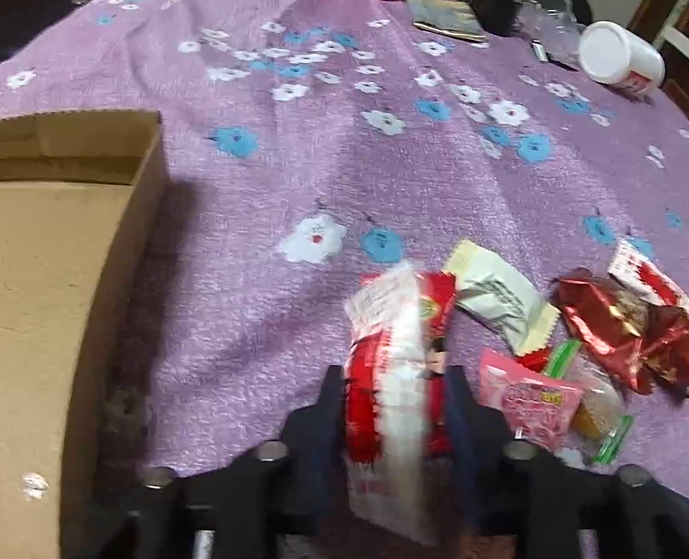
Prompt: how far apart the surface at [624, 262] and the surface at [457, 249]
[A] 0.113m
[B] 0.219m
Response: A

Prompt: how far apart the surface at [655, 106] and the surface at [348, 406]
[A] 0.593m
[B] 0.311m
[C] 0.164m
Response: A

Prompt: how far apart the surface at [129, 83] and the surface at [193, 186]
[A] 0.070m
[B] 0.184m
[C] 0.299m
[D] 0.113m
Response: D

Prompt: Tell me the distance from the viewpoint to the surface at [129, 83].
[A] 0.104m
[B] 0.198m
Response: B

Prompt: Please tell me the depth of the surface at [624, 262] as seen from the camera.
[A] 0.386m
[B] 0.179m
Response: B

